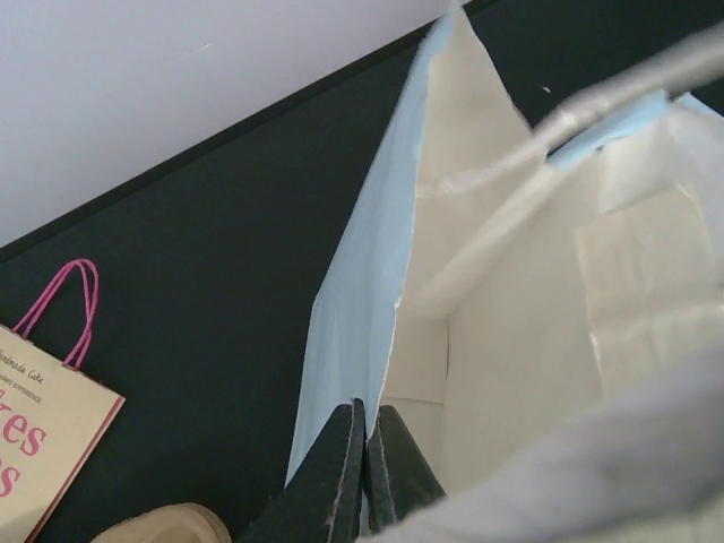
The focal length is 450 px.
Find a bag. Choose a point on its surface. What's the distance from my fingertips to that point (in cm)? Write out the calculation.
Where the fingertips would meet: pixel (366, 427), depth ≈ 9.6 cm
Bag: pixel (57, 413), depth ≈ 37.9 cm
Forward = object depth - fingertip depth = 37.9 - 9.6 = 28.3 cm
Right of the fingertips ≈ -26.5 cm
Down from the fingertips ≈ 8.7 cm
Distance = sqrt(forward^2 + right^2 + down^2) = sqrt(28.3^2 + (-26.5)^2 + 8.7^2) = 39.7 cm
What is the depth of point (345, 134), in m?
0.47
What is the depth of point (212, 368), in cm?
38.3
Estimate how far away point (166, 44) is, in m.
0.41
